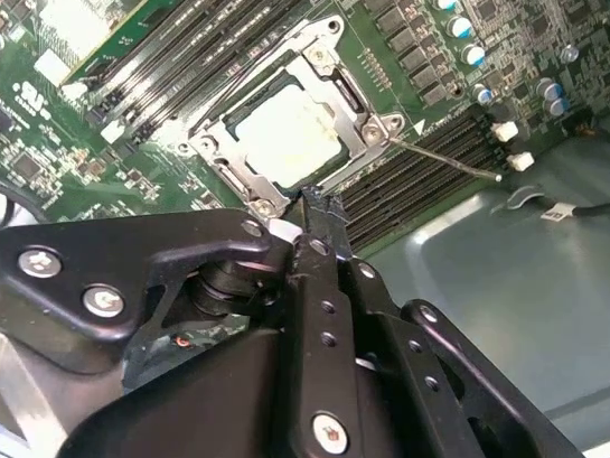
(1) I'd like the distance from the camera to the cpu cover located at [350, 96].
Solution: 21.6 centimetres.
(2) How far away does the spot at pixel [168, 308] sit from the point where this was shot?
Solution: 9.6 centimetres.
(3) I'd like the distance from the camera to the spot at pixel [463, 356].
Solution: 10.6 centimetres.
(4) What depth would a depth sensor at the camera report for the spot at pixel [61, 352]?
Solution: 6.4 centimetres.
